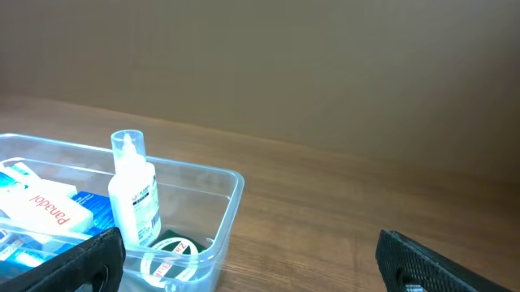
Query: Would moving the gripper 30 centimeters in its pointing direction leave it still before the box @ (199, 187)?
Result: No
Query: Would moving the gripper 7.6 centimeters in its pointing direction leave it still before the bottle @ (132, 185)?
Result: Yes
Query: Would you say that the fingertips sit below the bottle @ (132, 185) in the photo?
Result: Yes.
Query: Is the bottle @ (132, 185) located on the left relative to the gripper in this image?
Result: Yes
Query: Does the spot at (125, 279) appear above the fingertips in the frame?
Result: No.
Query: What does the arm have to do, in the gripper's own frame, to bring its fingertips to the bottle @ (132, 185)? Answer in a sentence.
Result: In the gripper's own frame, the offset from the fingertips to the bottle @ (132, 185) is 12.6 centimeters to the left, 7.5 centimeters down and 15.1 centimeters forward.
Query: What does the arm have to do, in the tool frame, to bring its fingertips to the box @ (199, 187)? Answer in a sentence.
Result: Using the gripper's own axes, the move from the fingertips to the box @ (199, 187) is 7.1 centimeters to the left, 10.7 centimeters down and 19.4 centimeters forward.
